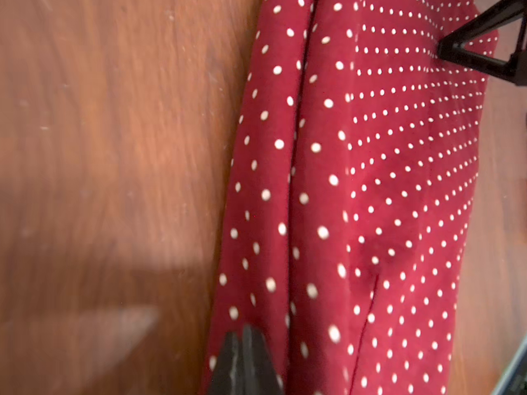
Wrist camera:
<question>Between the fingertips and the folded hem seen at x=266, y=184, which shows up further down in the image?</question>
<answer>the fingertips</answer>
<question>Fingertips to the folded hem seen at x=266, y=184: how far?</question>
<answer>~4.9 cm</answer>
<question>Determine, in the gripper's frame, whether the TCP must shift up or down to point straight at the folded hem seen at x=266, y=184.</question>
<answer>up</answer>
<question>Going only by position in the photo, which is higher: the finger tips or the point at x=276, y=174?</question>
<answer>the point at x=276, y=174</answer>
